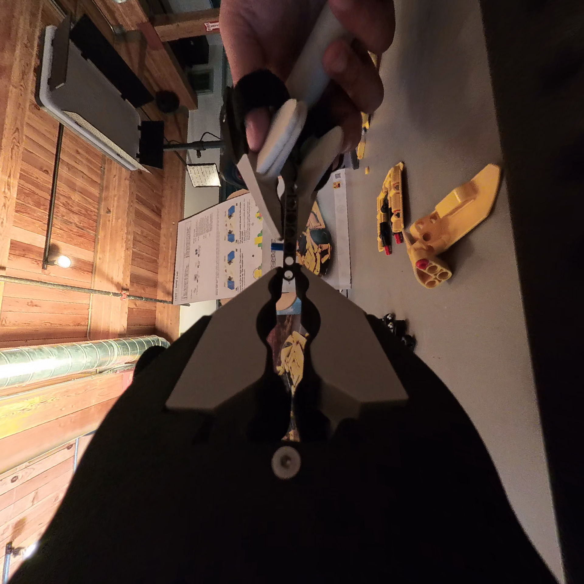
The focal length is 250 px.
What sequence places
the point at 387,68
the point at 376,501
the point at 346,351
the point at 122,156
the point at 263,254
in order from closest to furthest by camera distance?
the point at 376,501 < the point at 346,351 < the point at 387,68 < the point at 263,254 < the point at 122,156

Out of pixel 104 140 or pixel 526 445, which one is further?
pixel 104 140

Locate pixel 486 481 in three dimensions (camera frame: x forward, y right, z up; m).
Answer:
(0.050, 0.040, -0.039)

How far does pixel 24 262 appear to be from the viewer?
7.478ft

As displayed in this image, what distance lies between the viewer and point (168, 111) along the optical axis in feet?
13.968

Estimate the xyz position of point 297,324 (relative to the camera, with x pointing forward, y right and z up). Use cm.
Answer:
(58.9, 1.4, -7.7)

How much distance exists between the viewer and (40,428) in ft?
6.228

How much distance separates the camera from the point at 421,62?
16.4cm

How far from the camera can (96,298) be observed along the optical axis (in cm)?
293.3

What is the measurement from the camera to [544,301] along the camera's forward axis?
61 millimetres

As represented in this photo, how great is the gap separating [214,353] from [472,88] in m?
0.161

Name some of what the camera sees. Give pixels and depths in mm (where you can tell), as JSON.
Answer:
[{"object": "yellow assembly", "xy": [390, 208]}, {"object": "small blue pin", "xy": [277, 246]}, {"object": "grey table", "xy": [442, 347], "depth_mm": 148}, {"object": "open instruction booklet", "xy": [218, 249], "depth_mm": 701}]

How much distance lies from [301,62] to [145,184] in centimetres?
473.2

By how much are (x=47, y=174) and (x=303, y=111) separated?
361.0 cm

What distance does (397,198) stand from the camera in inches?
7.95

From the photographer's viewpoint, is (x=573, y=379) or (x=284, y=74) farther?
(x=284, y=74)

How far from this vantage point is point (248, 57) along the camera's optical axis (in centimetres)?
15.7

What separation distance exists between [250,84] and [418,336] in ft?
0.677
